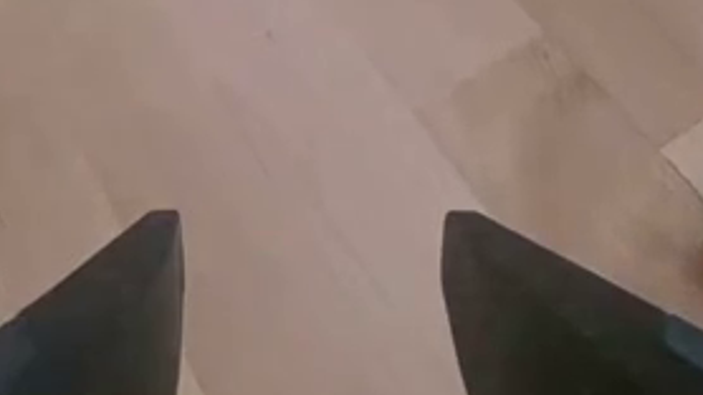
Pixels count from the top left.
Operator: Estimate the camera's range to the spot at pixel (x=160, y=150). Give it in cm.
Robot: around 25.6 cm
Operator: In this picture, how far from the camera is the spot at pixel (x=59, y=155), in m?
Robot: around 0.261 m
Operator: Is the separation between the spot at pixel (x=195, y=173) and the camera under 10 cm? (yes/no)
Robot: no
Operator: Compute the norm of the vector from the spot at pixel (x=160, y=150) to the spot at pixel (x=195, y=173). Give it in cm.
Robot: around 1.5 cm
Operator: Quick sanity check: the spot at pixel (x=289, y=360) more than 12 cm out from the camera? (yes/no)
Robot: yes
